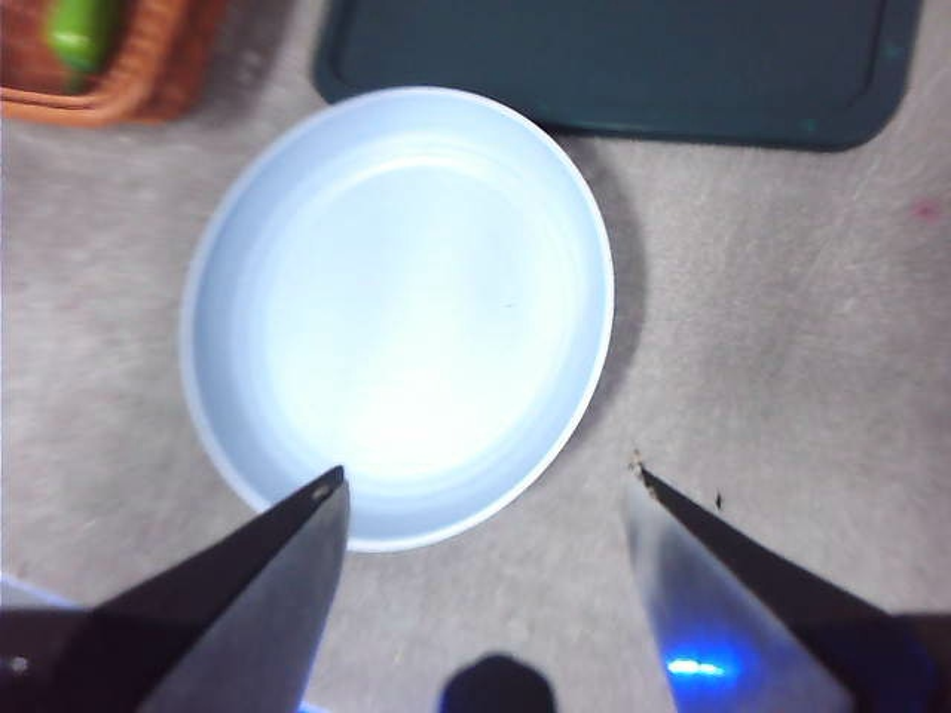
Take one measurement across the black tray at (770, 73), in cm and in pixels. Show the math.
Physical size ≈ 26.4 cm
Edge pixels: (315, 75), (905, 75)
Size in the image = 905 - 315 = 590 px
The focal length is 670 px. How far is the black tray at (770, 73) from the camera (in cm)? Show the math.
Depth = focal length * physical size / size in the image = 670 * 26.4 / 590 = 30.0 cm
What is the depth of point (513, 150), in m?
0.293
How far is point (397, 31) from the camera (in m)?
0.337
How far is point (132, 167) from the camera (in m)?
0.376
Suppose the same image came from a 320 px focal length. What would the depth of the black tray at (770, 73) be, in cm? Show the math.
Depth = focal length * physical size / size in the image = 320 * 26.4 / 590 = 14.3 cm
